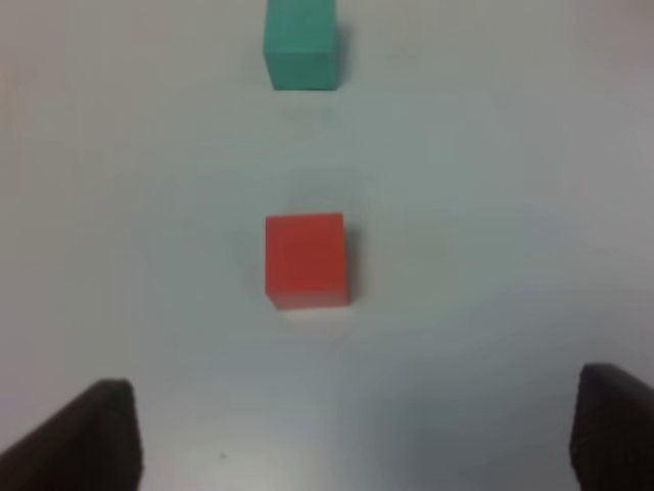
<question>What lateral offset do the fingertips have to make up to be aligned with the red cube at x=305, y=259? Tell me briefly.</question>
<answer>0.009 metres to the left, roughly.</answer>
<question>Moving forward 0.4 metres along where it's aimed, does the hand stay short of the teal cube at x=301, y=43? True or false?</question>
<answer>false</answer>
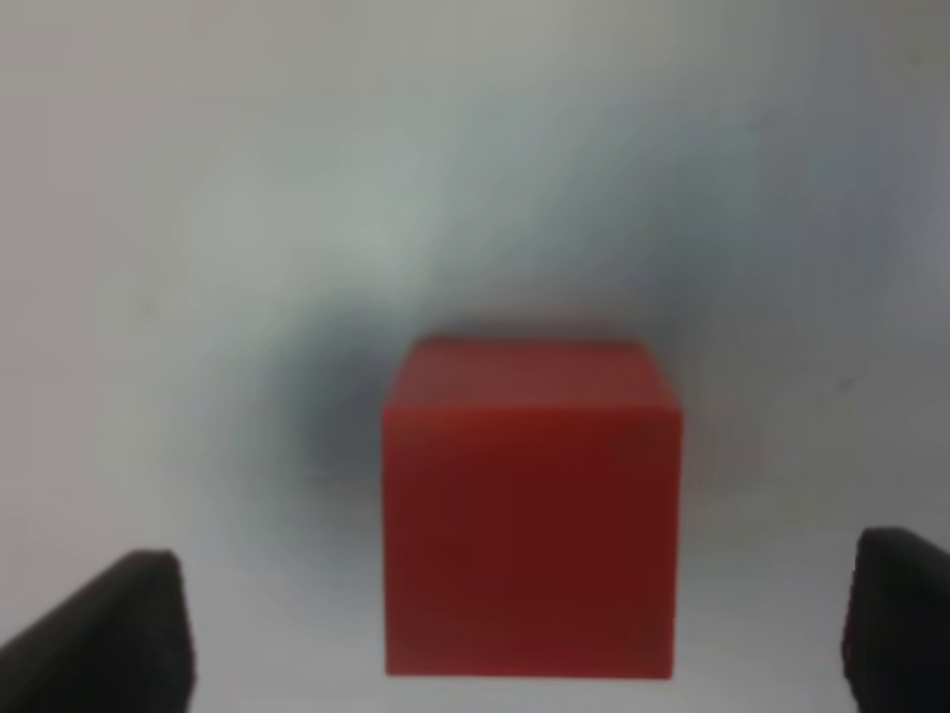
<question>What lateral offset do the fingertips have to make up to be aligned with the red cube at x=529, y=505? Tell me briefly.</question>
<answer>0.005 metres to the right, roughly.</answer>
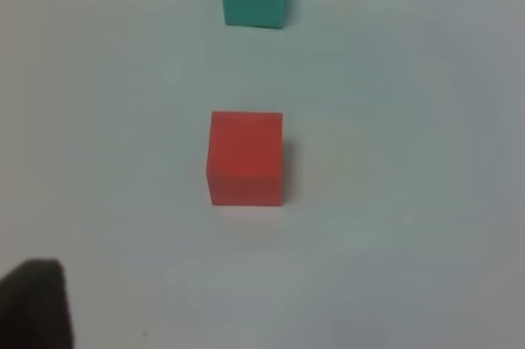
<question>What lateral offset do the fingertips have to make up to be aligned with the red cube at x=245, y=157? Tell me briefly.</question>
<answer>0.011 metres to the left, roughly.</answer>
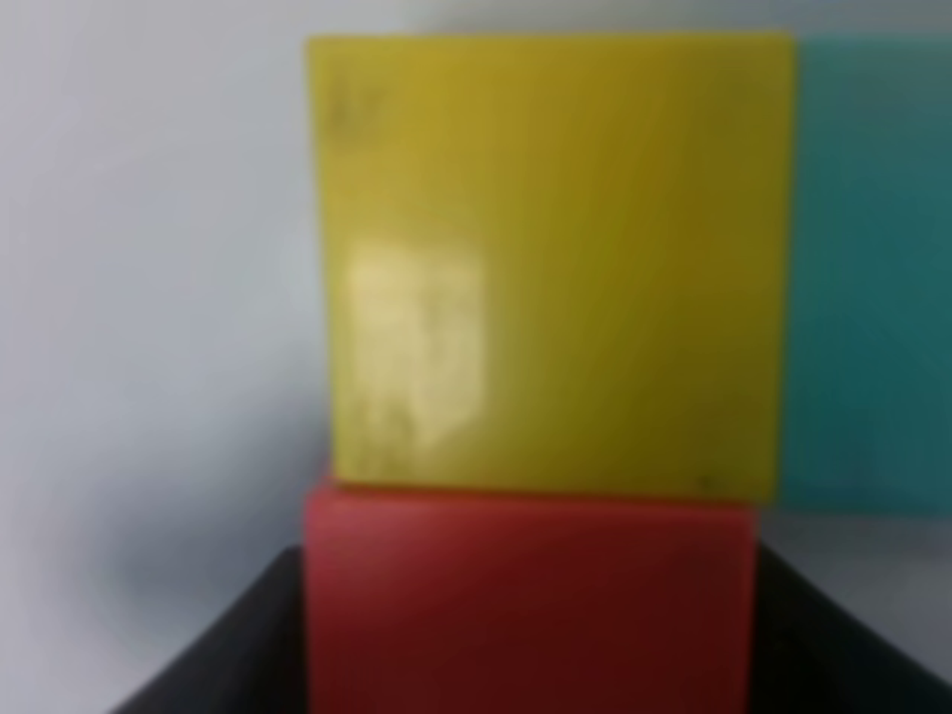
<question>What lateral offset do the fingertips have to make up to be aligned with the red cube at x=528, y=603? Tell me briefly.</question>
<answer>0.002 metres to the right, roughly.</answer>
